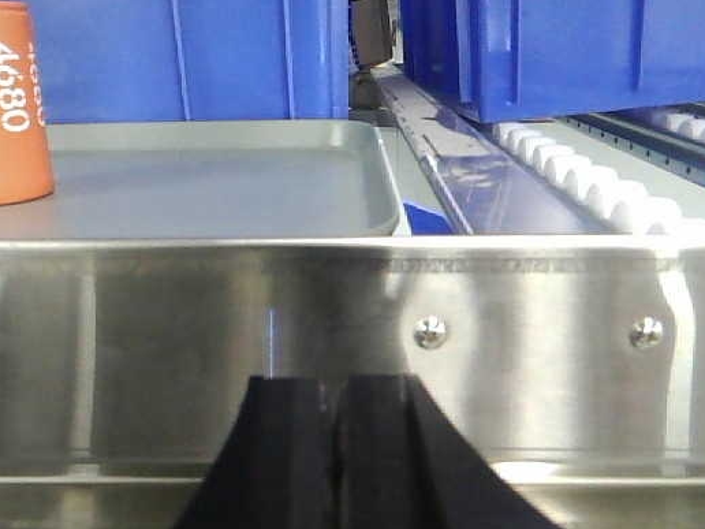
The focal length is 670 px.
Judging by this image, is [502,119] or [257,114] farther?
[502,119]

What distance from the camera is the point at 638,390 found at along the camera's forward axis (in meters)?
0.184

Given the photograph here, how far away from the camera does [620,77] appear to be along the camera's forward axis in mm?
565

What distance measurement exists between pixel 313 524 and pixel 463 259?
4.08 inches

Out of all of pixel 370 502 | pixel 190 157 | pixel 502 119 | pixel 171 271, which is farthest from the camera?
pixel 502 119

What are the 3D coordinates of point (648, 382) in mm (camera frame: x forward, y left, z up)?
(185, -78, -31)

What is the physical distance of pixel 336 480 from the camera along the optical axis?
0.090 m

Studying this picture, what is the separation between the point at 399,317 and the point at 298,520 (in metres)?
0.109

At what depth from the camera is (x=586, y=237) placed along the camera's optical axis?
0.158 m

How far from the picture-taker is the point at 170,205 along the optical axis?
0.943 feet

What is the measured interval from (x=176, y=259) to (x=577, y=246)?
9.6 centimetres

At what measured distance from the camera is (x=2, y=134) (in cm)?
26.5

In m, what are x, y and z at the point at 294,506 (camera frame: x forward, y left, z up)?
(0.078, 0.007, -0.027)

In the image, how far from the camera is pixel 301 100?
413 mm

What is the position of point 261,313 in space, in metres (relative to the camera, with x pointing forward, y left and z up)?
(0.183, 0.025, -0.013)

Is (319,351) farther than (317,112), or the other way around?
(317,112)

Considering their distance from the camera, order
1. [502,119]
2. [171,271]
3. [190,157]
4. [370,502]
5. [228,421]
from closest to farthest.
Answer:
[370,502]
[171,271]
[228,421]
[190,157]
[502,119]

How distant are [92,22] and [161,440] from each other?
29.7 centimetres

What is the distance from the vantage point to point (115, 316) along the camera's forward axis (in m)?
0.179

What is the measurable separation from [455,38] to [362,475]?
56.6cm

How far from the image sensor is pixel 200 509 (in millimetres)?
80

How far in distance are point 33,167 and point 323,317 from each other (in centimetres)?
16.8

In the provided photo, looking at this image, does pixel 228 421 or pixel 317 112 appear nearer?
pixel 228 421
